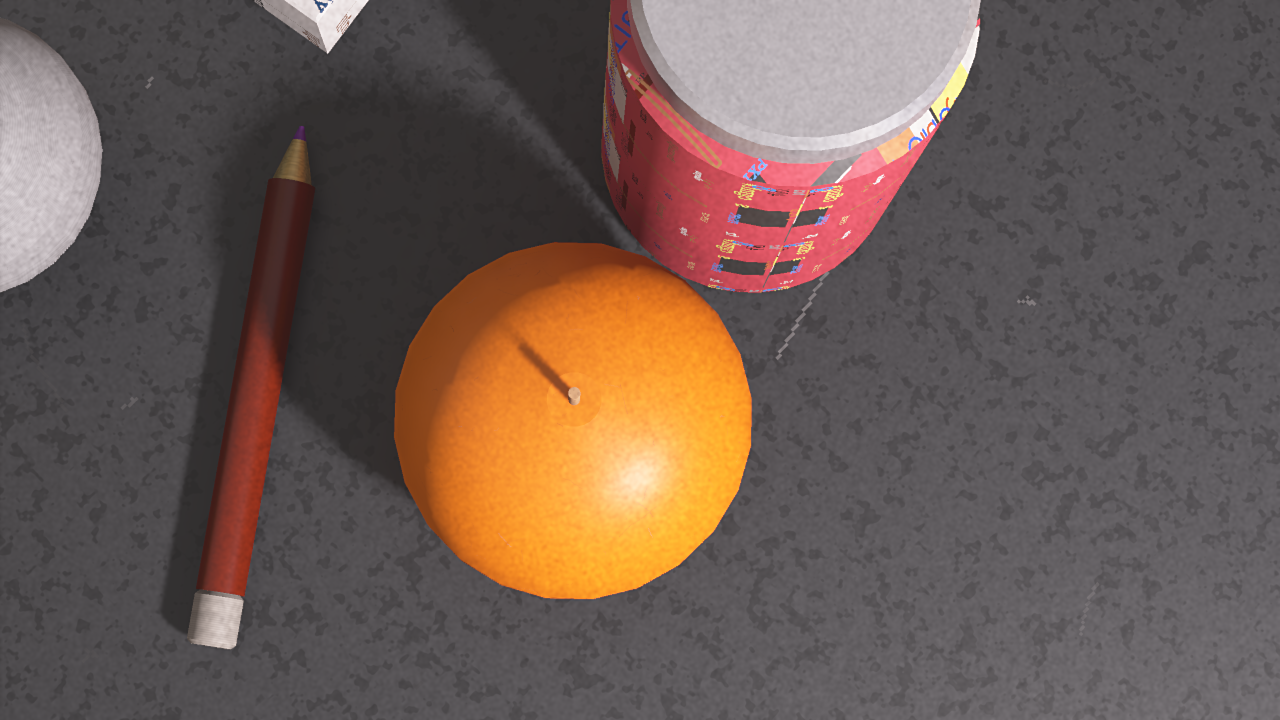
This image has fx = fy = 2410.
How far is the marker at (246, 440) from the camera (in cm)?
57.6
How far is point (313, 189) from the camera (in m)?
0.58
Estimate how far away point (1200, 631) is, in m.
0.58
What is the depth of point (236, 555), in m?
0.56
